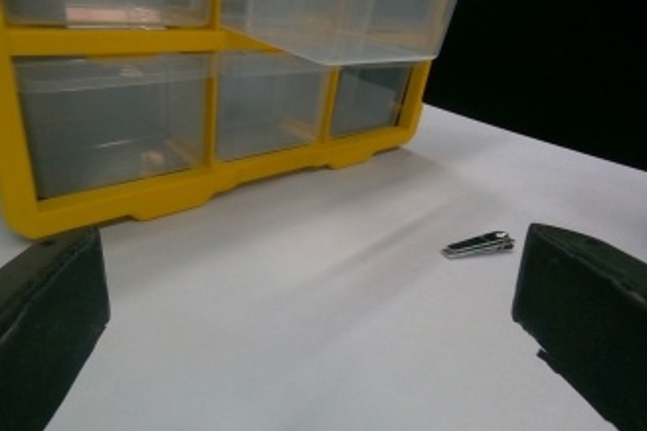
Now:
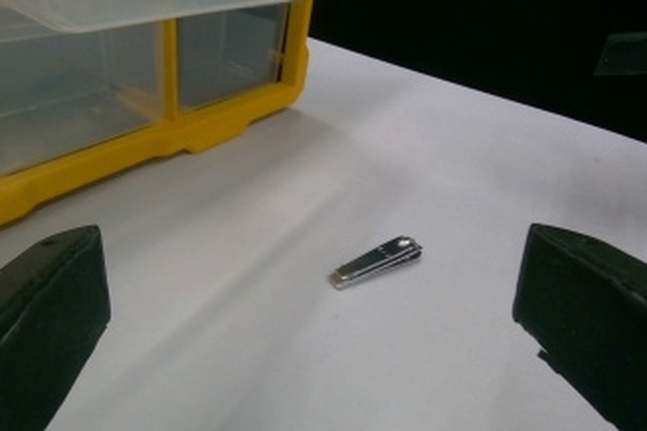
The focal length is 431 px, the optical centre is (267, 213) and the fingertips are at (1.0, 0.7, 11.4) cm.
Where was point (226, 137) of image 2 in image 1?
[356, 161]
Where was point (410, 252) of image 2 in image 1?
[504, 242]
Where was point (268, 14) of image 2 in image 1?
[386, 82]
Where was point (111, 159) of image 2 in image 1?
[282, 163]
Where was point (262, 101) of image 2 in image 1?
[383, 138]
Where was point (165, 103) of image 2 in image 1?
[320, 130]
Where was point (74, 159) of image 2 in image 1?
[261, 158]
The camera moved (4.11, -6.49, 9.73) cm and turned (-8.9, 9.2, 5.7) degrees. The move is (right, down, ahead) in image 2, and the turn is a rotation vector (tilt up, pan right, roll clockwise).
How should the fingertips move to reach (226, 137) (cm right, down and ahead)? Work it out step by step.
In image 1: (356, 161)
Lens distortion: small
Without the rotation = (356, 161) rotated by (8.9, -9.2, -5.7) degrees = (278, 88)
Parallax in x = 278 − 226 = 52 px
Pixels from centre = 278 − 267 = 11 px
Depth = (focal length × move right − pixels from centre × move ahead) / parallax = (431 × 4.11 − 11 × 9.73) / 52 = (1771.41 − 107.03) / 52 = 1664.38 / 52 = 32.0 cm
Right of the camera = (x − centre x) × depth / focal length = (226 − 267) × 32.0 / 431 = -3.0 cm
Down from the camera = (y − centre y) × depth / focal length = (137 − 213) × 32.0 / 431 = -5.6 cm
From the fingertips = (right, down, depth) − fingertips = (-3.0, -5.6, 32.0) − (1.0, 0.7, 11.4) = (-4.0, -6.3, 20.6) cm
Would closing now pinch that exact spot? no
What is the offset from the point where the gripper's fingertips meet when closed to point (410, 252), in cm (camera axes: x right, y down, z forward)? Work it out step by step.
In image 1: (504, 242)
Lens distortion: small
Without the rotation = (504, 242) rotated by (8.9, -9.2, -5.7) degrees = (420, 156)
Parallax in y = 156 − 252 = -96 px
Pixels from centre = 156 − 213 = -57 px
Depth = (focal length × move down − pixels from centre × move ahead) / parallax = (431 × (-6.49) − (-57) × 9.73) / (-96) = (-2797.19 − (-554.61)) / (-96) = -2242.58 / (-96) = 23.4 cm
Right of the camera = (x − centre x) × depth / focal length = (410 − 267) × 23.4 / 431 = 7.8 cm
Down from the camera = (y − centre y) × depth / focal length = (252 − 213) × 23.4 / 431 = 2.1 cm
From the fingertips = (right, down, depth) − fingertips = (7.8, 2.1, 23.4) − (1.0, 0.7, 11.4) = (6.8, 1.4, 12.0) cm
Would closing now pinch that exact spot? no
